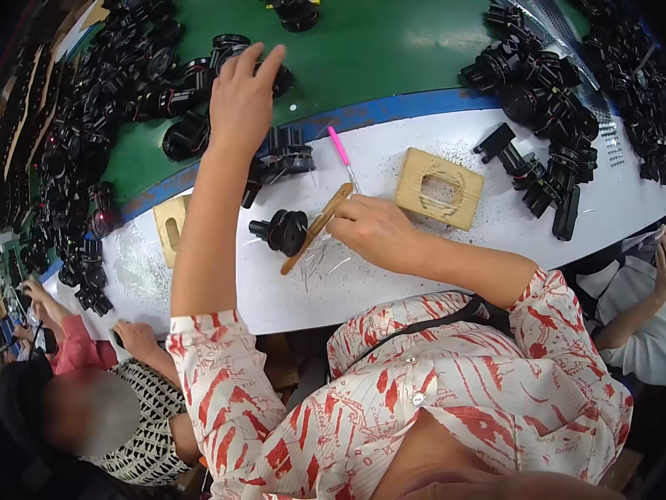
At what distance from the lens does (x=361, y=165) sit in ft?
1.186

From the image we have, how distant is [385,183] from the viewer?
0.364m

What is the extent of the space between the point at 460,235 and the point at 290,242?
263 millimetres

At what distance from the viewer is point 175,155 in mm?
368

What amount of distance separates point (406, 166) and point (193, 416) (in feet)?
1.251

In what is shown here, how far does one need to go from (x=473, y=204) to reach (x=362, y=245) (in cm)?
18.0

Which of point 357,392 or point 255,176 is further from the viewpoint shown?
point 255,176

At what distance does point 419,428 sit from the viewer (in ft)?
0.564

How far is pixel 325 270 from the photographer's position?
41.0 cm

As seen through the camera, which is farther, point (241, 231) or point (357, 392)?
point (241, 231)

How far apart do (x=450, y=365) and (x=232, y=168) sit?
0.278 m

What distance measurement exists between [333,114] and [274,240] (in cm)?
20.6

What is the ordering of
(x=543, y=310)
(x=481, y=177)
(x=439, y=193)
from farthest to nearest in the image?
(x=439, y=193)
(x=481, y=177)
(x=543, y=310)

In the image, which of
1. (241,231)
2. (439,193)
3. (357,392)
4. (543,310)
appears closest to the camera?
(357,392)

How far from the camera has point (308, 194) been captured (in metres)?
0.386

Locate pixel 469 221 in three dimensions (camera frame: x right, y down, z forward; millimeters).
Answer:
(194, -42, 327)

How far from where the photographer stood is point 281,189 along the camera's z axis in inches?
15.37

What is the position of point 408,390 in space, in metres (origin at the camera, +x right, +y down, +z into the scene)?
(0.058, 0.106, 0.168)

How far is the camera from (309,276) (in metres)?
0.414

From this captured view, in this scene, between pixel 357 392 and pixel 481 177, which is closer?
pixel 357 392

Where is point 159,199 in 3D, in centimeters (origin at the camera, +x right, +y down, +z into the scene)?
(-34.1, -10.2, 41.2)

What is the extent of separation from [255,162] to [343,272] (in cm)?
22.2

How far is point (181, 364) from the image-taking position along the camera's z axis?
8.15 inches
